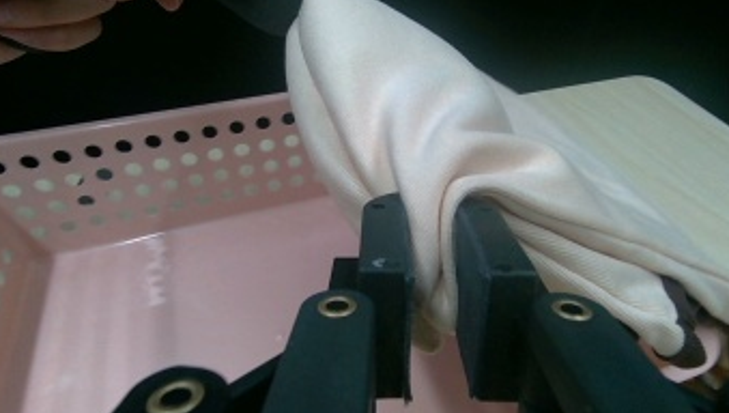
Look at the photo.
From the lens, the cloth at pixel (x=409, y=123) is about 0.116 meters away.
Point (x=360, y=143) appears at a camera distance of 0.112 meters.
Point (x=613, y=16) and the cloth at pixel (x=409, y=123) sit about 1.298 meters from each other.
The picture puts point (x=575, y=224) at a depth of 0.094 meters.
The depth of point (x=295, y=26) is 0.161 meters.
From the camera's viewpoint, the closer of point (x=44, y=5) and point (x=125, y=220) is point (x=44, y=5).
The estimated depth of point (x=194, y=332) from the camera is 0.254 meters.
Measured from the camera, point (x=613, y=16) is 1.155 meters away.
